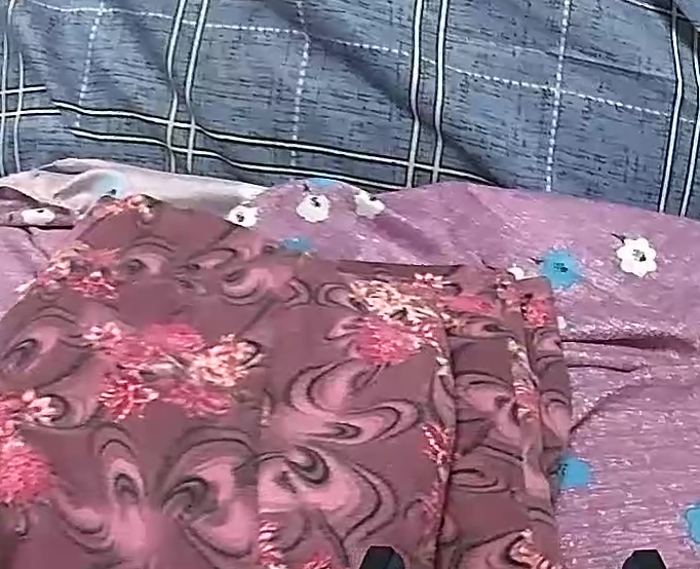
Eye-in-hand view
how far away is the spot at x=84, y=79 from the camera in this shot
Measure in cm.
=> 37.1 cm
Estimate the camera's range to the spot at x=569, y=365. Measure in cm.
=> 26.5 cm
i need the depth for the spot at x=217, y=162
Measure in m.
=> 0.379 m
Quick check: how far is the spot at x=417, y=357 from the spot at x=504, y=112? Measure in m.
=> 0.193 m
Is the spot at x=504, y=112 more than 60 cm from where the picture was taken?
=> No
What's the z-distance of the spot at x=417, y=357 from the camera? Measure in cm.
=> 21.3 cm
